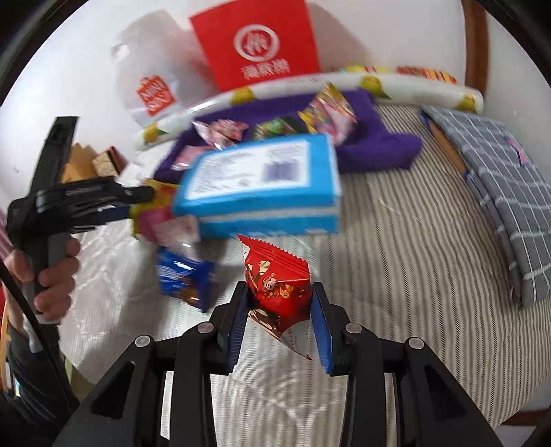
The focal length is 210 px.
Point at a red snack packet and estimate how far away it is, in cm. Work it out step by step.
Pixel: (278, 276)
Edge pixels: (253, 299), (312, 291)
Apparent size = √((312 - 253)² + (299 - 291)²) = 60 px
True size ≈ 3.2 cm
Distance = focal length · true size / apparent size = 210 · 3.2 / 60 = 11.2 cm
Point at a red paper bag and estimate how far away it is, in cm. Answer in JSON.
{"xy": [268, 53], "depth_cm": 30.5}
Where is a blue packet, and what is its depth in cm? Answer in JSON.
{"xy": [186, 280], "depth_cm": 16.8}
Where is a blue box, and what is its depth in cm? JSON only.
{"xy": [276, 185], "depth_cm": 16.5}
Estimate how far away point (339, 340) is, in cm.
7.1
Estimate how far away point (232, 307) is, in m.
0.09
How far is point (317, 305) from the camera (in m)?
0.10
